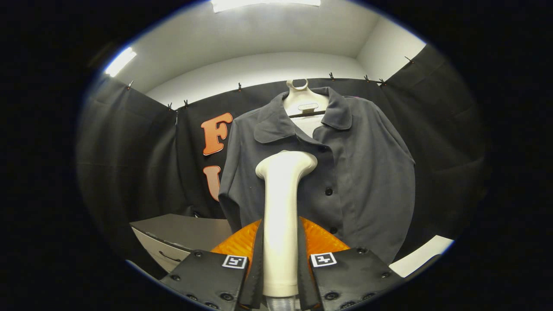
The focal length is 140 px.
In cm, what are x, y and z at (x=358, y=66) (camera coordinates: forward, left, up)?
(150.1, -127.1, 175.8)

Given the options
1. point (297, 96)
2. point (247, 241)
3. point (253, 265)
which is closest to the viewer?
point (253, 265)

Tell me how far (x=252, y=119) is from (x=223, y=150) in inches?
28.70

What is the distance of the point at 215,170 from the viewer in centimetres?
97.1

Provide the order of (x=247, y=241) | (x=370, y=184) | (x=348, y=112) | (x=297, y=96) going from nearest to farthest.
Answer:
(x=247, y=241), (x=370, y=184), (x=348, y=112), (x=297, y=96)

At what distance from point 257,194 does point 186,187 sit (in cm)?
105.4

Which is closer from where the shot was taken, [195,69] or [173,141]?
[173,141]

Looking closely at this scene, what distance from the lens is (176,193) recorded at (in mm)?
923

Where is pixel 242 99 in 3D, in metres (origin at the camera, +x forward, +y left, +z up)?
(1.055, 0.318, 0.594)

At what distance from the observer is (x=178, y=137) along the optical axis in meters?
1.044

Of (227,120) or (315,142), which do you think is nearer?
(315,142)

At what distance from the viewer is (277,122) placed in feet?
1.008

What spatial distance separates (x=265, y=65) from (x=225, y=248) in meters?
1.996

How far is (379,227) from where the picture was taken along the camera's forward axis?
230 mm

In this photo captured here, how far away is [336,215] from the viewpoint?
0.810ft

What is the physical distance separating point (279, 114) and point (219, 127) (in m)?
0.870

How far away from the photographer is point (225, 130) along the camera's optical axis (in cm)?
100.6

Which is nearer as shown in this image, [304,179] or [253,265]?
[253,265]

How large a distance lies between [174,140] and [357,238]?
4.788 ft

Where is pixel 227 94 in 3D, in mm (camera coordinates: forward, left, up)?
(1090, 478, 698)

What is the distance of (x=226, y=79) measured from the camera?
1340 millimetres

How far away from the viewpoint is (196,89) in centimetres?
132.4

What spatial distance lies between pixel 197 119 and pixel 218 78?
814 mm
